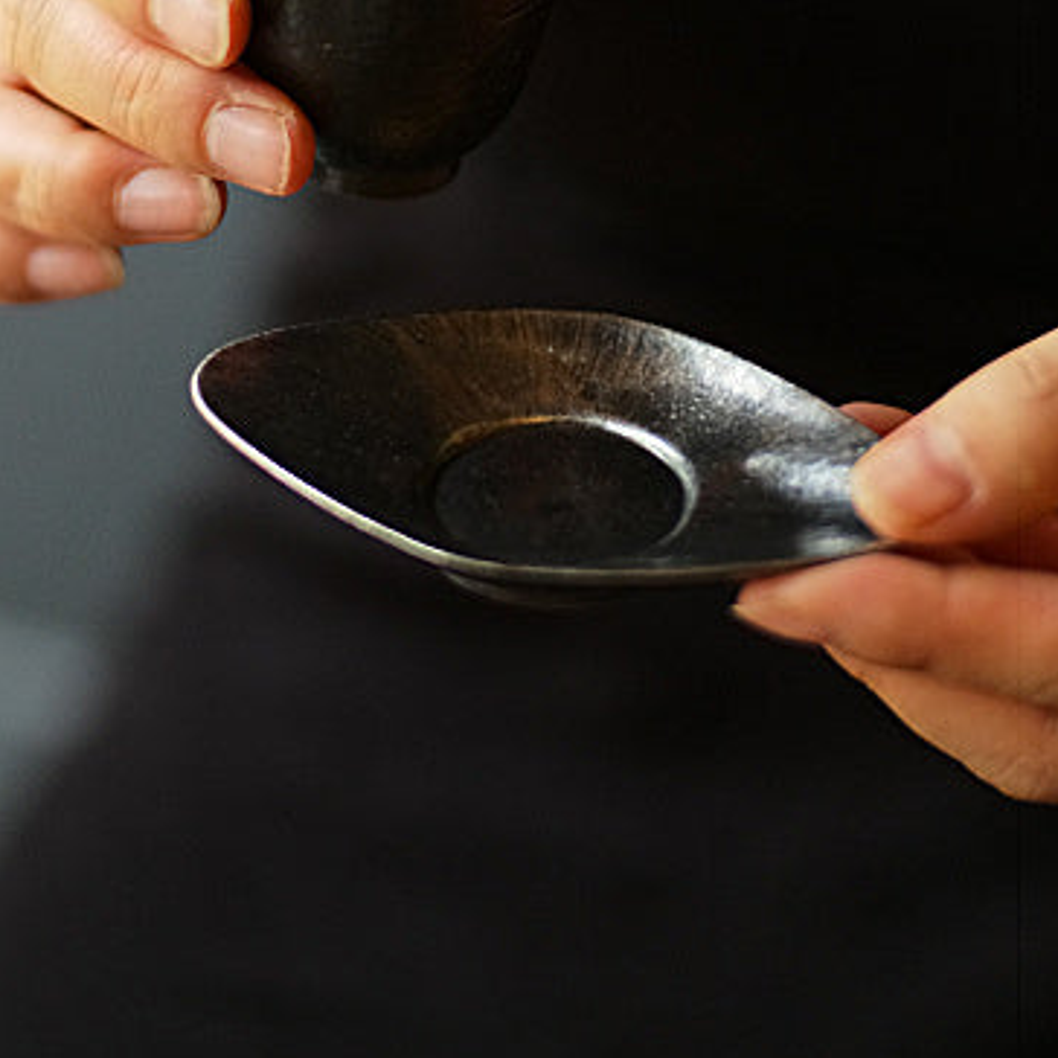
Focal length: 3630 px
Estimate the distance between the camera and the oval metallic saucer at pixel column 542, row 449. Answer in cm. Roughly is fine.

47

